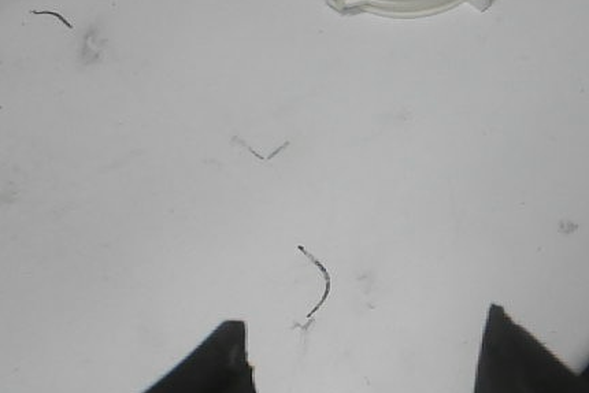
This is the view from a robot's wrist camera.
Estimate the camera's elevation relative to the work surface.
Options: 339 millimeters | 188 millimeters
339 millimeters
